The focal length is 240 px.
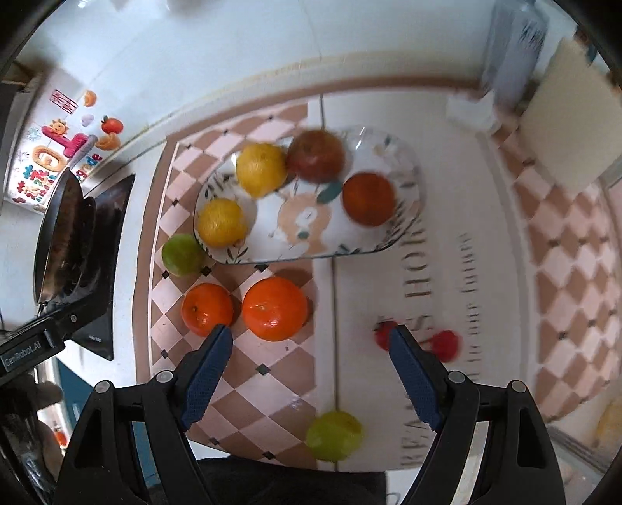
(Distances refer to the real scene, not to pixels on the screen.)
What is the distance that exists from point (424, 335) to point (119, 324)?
1.596 feet

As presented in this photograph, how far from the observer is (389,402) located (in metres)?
0.210

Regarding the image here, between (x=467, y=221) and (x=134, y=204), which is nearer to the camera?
(x=467, y=221)

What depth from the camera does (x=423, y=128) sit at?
0.261 meters

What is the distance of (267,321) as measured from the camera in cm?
21.2

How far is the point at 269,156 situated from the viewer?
0.766 ft

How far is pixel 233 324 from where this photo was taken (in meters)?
0.271

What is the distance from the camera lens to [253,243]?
275 mm

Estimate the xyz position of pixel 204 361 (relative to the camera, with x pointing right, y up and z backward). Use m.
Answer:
(-0.042, -0.039, -0.083)

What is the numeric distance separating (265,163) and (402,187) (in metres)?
0.149

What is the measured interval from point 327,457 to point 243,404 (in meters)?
0.123

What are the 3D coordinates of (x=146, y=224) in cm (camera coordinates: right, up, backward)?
(-29.2, 7.0, -35.5)

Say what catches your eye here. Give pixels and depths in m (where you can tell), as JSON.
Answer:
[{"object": "blurred metal spray can", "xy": [512, 42]}, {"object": "tiled wall", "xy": [218, 51]}, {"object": "brown-and-cream checkered mat", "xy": [271, 373], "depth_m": 0.248}, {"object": "crumpled white tissue", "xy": [472, 110], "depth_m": 0.234}, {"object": "cream utensil holder", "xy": [563, 113]}]

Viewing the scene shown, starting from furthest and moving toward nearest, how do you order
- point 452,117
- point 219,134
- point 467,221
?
point 219,134
point 452,117
point 467,221

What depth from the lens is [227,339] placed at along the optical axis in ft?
0.361

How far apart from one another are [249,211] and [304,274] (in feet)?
0.352

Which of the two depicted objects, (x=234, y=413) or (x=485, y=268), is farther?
(x=234, y=413)

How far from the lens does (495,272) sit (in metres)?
0.207
